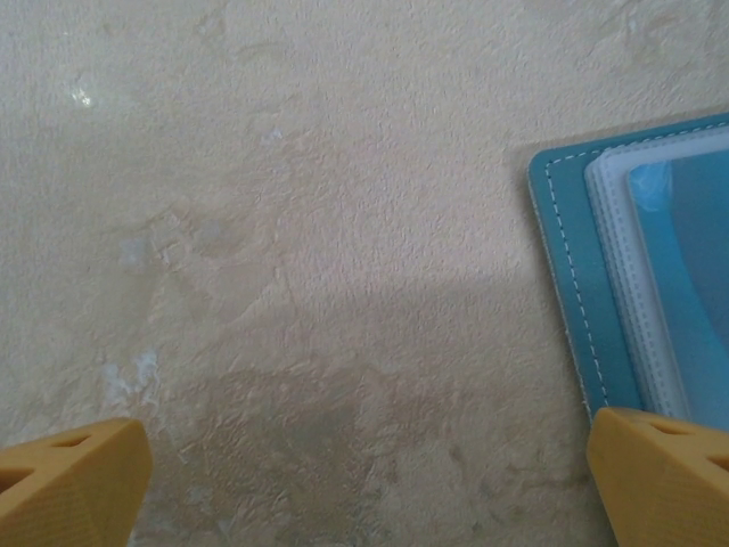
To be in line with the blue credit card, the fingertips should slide 6.9 centimetres to the right.
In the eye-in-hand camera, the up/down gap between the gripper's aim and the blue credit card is 4.4 centimetres up.
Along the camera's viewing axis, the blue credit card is 9.6 centimetres out.
